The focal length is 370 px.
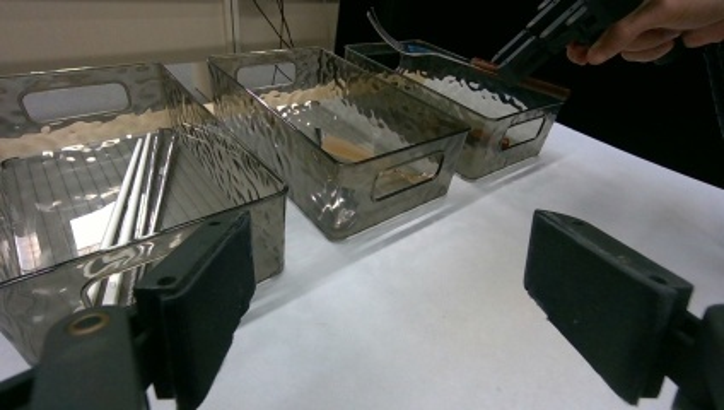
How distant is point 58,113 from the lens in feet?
1.21

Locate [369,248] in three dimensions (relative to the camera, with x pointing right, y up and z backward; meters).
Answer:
(0.006, -0.036, -0.311)

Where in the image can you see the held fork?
(410, 45)

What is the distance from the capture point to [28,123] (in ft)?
1.11

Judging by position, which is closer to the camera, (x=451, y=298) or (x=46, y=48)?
(x=451, y=298)

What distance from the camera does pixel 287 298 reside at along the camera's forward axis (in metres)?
0.26

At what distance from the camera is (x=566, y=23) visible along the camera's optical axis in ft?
0.96

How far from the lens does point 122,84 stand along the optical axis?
1.210 ft

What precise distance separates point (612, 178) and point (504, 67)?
0.821ft

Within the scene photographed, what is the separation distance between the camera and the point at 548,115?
443 mm

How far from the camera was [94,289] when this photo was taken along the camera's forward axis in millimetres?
237

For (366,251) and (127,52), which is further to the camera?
(127,52)

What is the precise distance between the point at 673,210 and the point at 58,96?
67.3cm

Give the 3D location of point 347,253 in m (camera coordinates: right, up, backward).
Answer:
(-0.012, -0.039, -0.303)

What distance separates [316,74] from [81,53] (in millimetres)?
683

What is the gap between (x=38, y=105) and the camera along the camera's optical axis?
1.166 feet

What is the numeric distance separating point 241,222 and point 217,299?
22 millimetres
